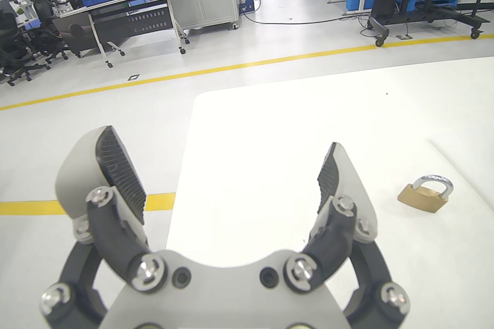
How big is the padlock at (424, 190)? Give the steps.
Real size ≈ 4.7 cm
Edges: (408, 183), (448, 200)
Apparent size = √((448 − 408)² + (200 − 183)²) = 43 px
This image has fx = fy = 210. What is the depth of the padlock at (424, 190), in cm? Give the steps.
Depth = focal length × real size / apparent size = 210 × 4.7 / 43 = 23.0 cm
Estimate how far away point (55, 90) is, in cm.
266.0
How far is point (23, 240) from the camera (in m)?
1.154
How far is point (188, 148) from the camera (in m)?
0.399
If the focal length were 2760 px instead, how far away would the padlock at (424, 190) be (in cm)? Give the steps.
Depth = focal length × real size / apparent size = 2760 × 4.7 / 43 = 301.7 cm
